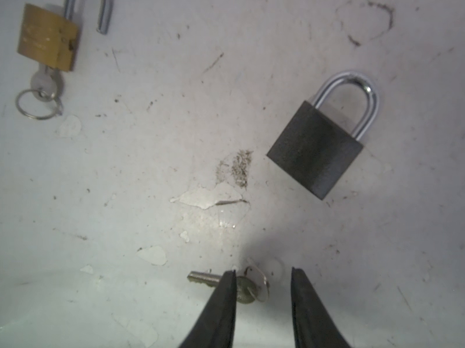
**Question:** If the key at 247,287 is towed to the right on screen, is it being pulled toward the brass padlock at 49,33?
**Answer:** no

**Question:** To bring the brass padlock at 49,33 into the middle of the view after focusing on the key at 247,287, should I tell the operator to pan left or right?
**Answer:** left

